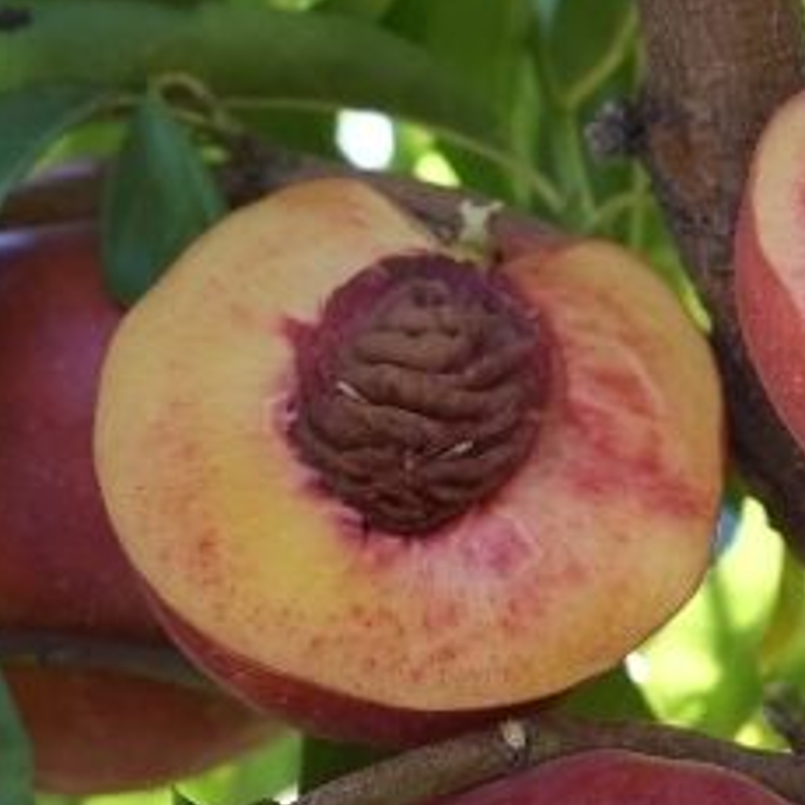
the nectarine pit at 418,390 - width - 2.9 cm
the nectarine pit at 418,390 depth estimate - 57.3 cm
